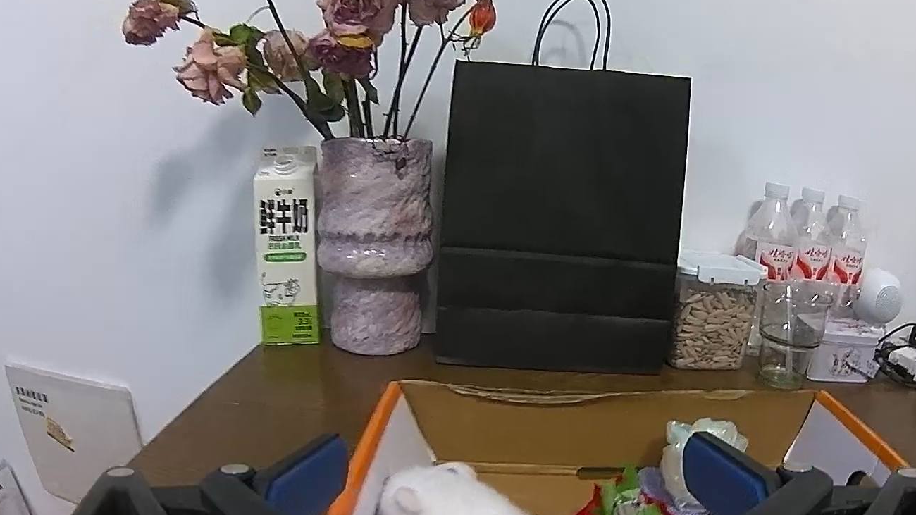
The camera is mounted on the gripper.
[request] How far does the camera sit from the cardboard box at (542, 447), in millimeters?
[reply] Maybe 377 millimeters.
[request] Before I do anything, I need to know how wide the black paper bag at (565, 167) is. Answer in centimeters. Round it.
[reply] About 25 centimeters, judging by the image.
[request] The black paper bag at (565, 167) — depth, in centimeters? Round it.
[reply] The camera is 53 centimeters from the black paper bag at (565, 167).
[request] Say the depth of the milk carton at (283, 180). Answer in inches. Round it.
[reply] The camera is 22 inches from the milk carton at (283, 180).
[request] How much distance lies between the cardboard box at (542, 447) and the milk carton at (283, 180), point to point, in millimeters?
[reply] The distance is about 412 millimeters.
